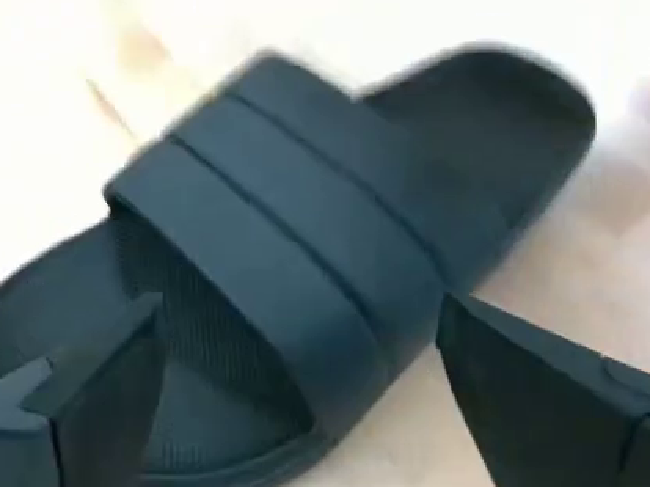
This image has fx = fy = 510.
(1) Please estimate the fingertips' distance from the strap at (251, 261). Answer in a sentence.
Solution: The fingertips are 0.028 metres from the strap at (251, 261).
